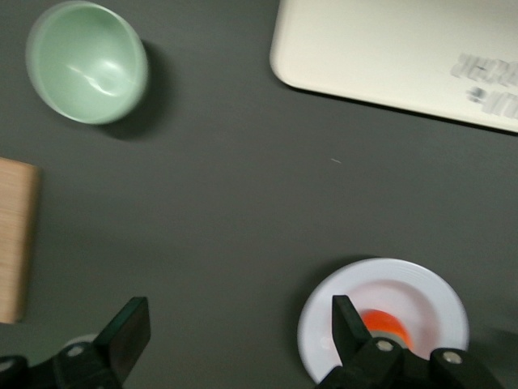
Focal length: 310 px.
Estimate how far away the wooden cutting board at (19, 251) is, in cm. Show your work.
True span ≈ 23.7 cm
Edge pixels: (19, 162), (19, 319)
Span in the image = 319 - 162 = 157 px
Distance = focal length × true span / span in the image = 310 × 23.7 / 157 = 46.8 cm
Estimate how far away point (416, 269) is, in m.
0.408
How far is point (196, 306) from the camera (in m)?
0.461
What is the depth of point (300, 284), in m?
0.449
